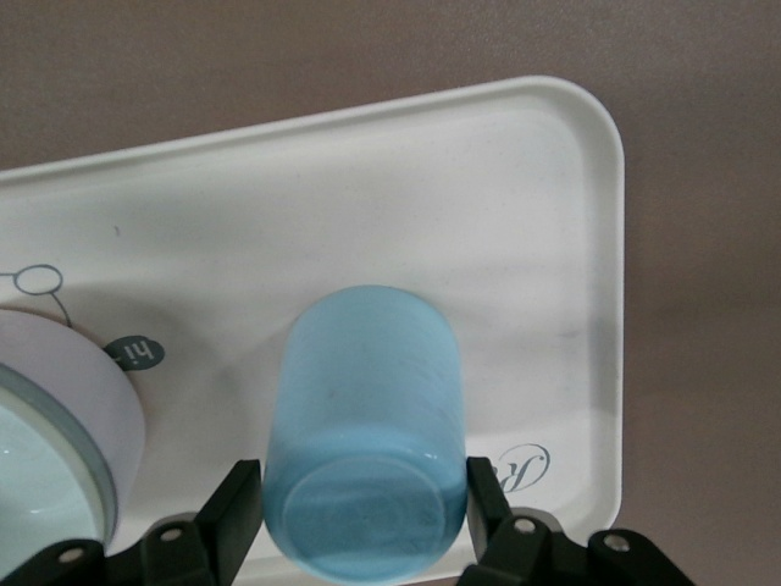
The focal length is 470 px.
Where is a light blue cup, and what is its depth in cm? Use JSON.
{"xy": [367, 427], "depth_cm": 12.6}
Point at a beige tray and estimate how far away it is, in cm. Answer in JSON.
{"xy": [403, 171], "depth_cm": 17.4}
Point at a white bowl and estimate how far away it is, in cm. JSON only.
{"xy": [49, 453], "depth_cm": 14.6}
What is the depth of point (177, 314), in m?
0.190
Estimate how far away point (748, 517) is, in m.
0.242
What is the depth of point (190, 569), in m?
0.095
